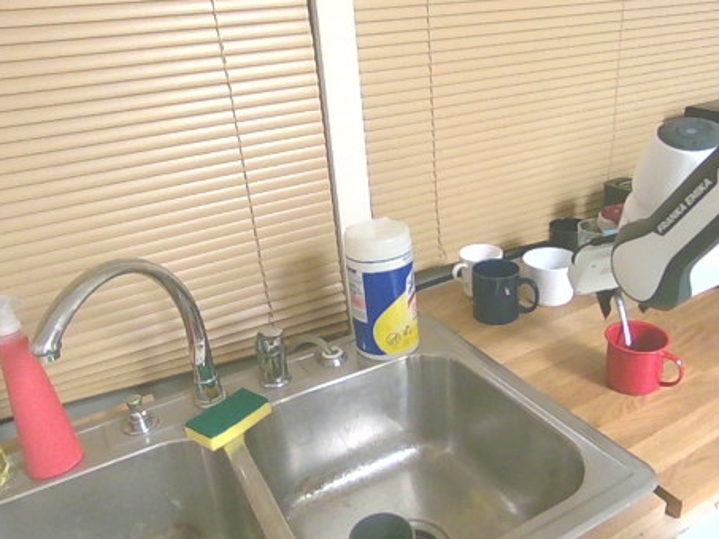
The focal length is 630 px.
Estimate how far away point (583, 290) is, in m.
0.850
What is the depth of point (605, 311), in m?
0.916
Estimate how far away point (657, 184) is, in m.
0.698
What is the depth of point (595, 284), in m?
0.844
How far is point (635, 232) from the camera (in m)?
0.646
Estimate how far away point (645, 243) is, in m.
0.631
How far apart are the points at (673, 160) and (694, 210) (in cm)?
12.3
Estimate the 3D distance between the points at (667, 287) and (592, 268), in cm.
18.9
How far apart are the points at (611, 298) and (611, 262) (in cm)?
10.0
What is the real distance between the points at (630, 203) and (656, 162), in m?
0.087
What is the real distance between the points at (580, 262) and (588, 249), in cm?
2.3
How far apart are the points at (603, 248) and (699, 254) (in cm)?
22.8
